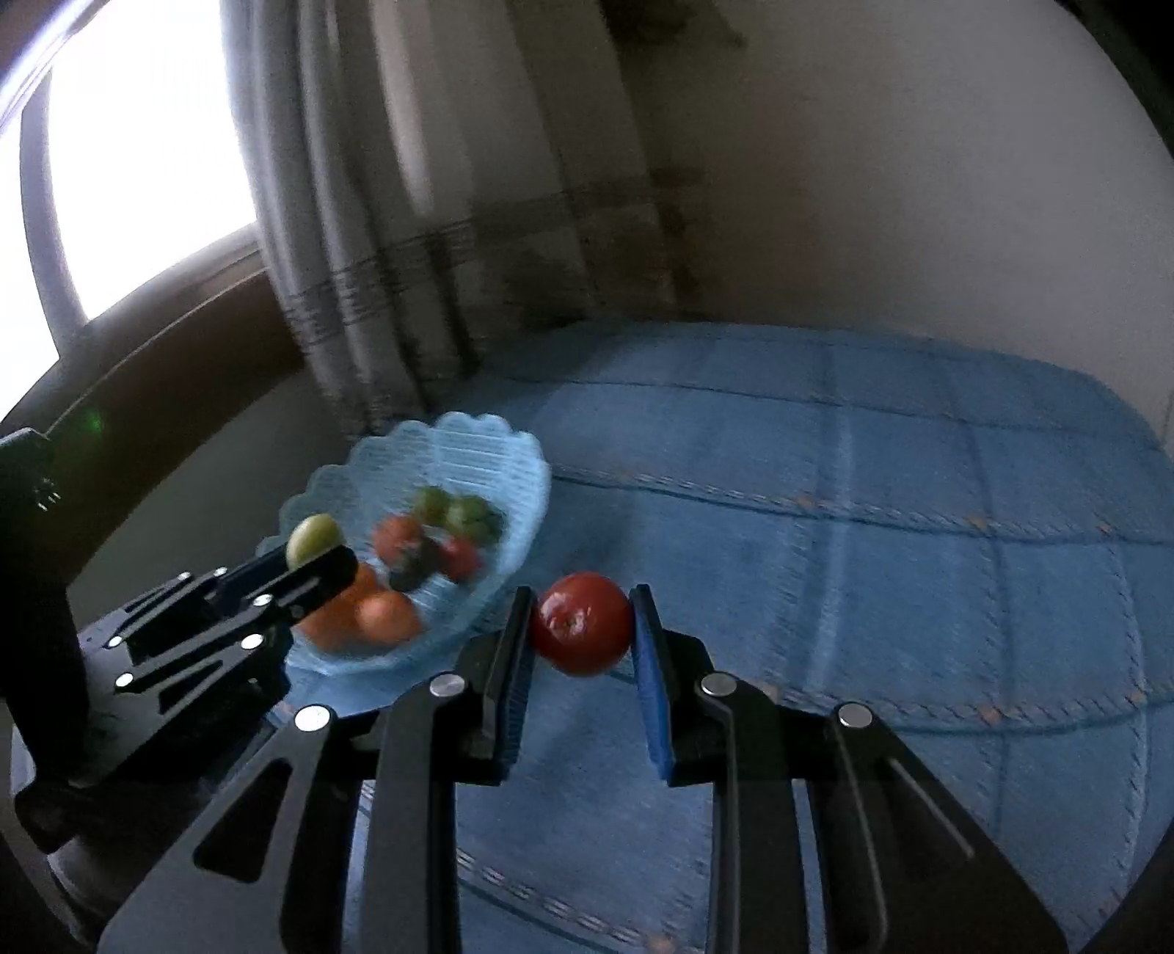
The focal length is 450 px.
Question: After turning the image 90 degrees clockwise, is the green fruit seen at (315, 534) above or below the red fruit seen at (585, 621)?
1: above 2: below
Answer: 1

Question: If the image were flipped top-to-bottom, would the red fruit seen at (585, 621) lie to the left or right of the green fruit seen at (315, 534)?
1: right 2: left
Answer: 1

Question: Suppose a depth sensor's output is colored so far things are bright and near things are dark. Which of the green fruit seen at (315, 534) or the red fruit seen at (585, 621) shows up darker?
1: the red fruit 2: the green fruit
Answer: 1

Question: Should the camera swing left or right to bring the blue patterned cloth seen at (939, 534) toward the centre of the view?
1: right 2: left
Answer: 1

